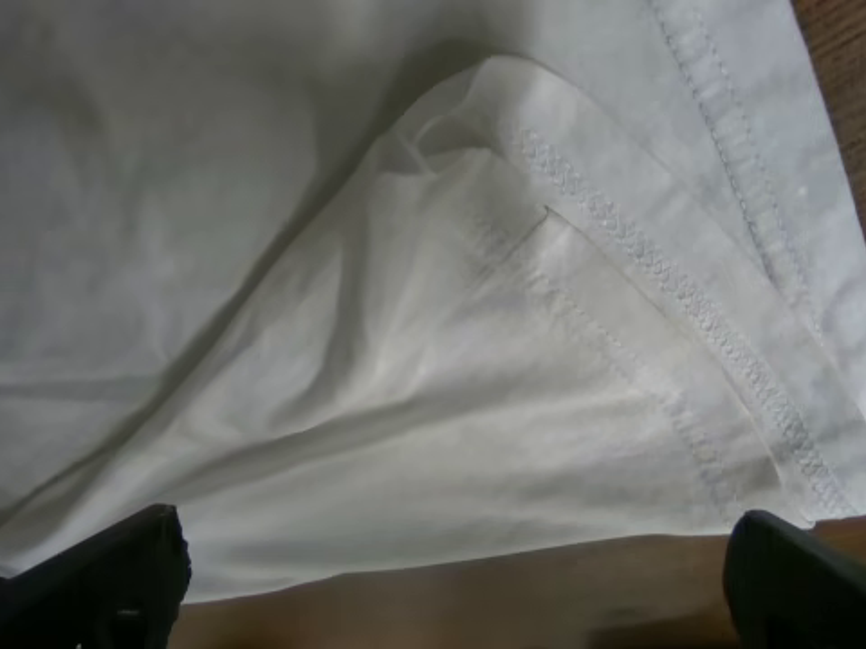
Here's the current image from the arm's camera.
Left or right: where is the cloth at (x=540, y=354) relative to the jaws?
Right

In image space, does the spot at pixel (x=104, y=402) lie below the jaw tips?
No

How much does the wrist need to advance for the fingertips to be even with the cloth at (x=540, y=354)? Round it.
3 in

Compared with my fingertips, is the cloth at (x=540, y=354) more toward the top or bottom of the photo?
Top

